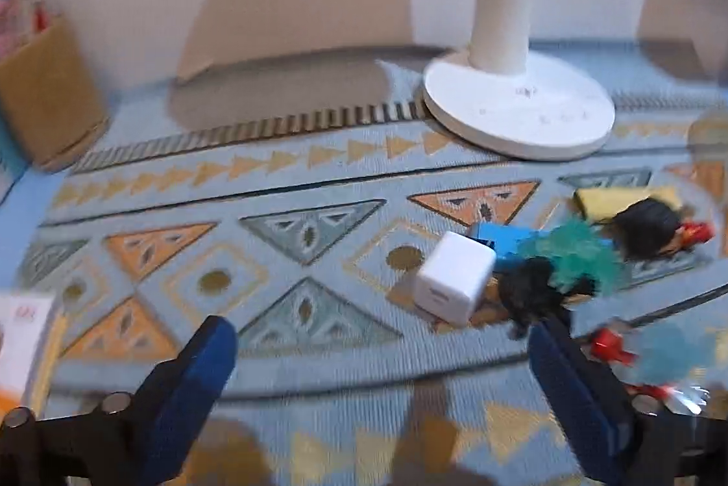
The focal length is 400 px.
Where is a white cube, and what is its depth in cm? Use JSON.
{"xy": [449, 282], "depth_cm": 15.9}
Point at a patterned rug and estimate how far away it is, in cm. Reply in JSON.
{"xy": [381, 460], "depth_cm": 13.1}
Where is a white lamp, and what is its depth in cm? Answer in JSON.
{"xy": [514, 100], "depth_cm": 27.7}
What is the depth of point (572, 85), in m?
0.29
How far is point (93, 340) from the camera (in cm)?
16.5
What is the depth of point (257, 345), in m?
0.17
